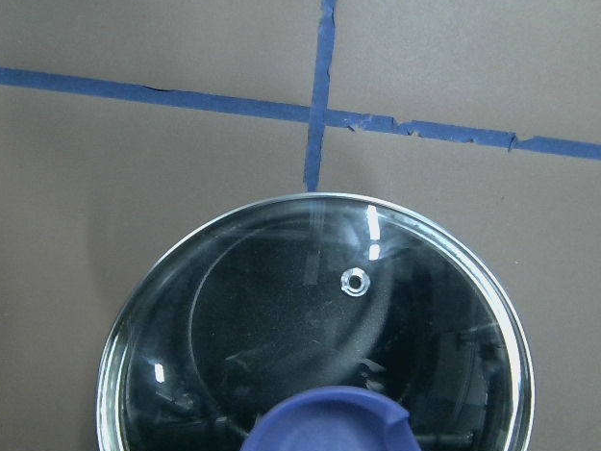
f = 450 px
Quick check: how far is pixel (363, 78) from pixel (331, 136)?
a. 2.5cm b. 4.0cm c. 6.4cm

b

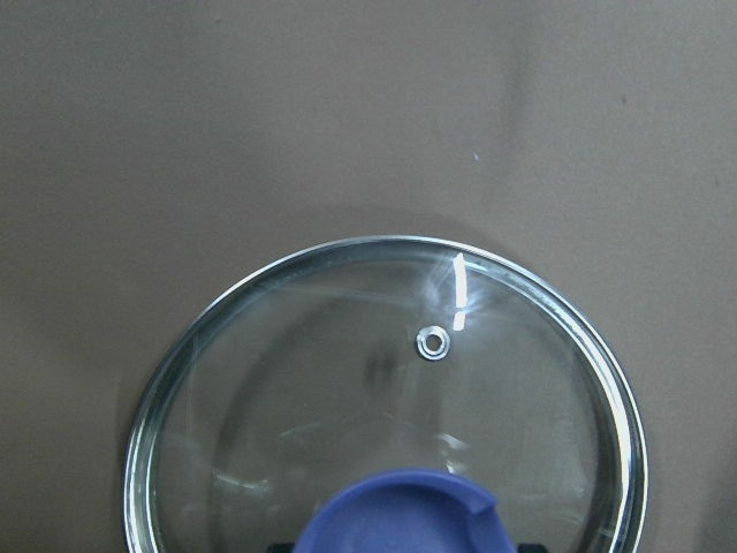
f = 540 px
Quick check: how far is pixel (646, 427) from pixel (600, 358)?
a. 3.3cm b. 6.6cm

a

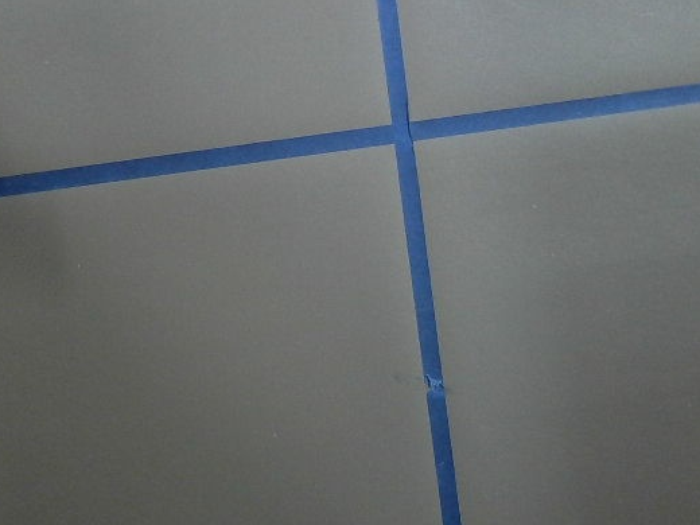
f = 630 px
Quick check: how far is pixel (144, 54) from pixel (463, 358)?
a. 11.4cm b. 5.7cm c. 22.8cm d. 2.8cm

c

